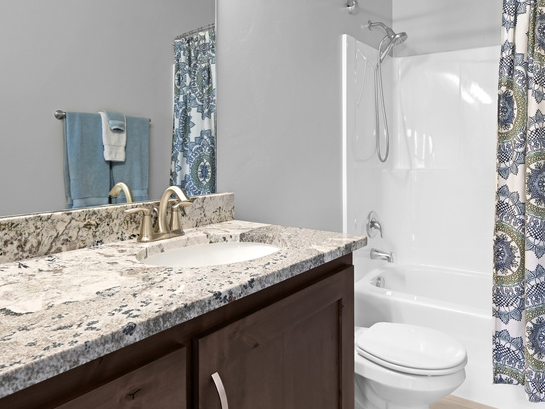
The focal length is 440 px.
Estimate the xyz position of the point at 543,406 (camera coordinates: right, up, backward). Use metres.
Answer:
(1.26, -0.93, -2.03)

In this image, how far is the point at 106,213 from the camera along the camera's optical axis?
51.4 inches

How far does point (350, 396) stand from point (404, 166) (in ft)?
6.16

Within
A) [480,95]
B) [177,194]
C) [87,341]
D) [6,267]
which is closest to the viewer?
[87,341]

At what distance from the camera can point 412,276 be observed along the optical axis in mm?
2787

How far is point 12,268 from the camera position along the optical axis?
1.07 metres

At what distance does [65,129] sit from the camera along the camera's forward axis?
4.00 ft

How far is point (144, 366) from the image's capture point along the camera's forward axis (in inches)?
29.7

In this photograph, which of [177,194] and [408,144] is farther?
[408,144]

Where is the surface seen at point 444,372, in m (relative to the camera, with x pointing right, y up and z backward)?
(0.65, -0.62, -1.65)

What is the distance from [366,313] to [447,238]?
0.76 m

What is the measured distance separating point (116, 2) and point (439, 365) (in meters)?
1.67

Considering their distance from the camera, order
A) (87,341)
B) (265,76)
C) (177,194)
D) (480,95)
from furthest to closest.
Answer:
1. (480,95)
2. (265,76)
3. (177,194)
4. (87,341)

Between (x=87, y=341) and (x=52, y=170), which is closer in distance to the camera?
(x=87, y=341)

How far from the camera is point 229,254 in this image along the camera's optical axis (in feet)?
4.49

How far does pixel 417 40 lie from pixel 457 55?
12.2 inches

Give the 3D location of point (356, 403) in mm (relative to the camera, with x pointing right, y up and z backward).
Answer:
(392, -898, -2059)

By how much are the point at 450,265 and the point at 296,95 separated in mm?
1514

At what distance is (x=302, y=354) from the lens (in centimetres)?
113

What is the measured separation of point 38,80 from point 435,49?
7.91 feet

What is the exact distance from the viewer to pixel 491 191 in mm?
2556

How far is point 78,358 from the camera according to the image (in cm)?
64

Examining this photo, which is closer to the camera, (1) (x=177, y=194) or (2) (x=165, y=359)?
(2) (x=165, y=359)
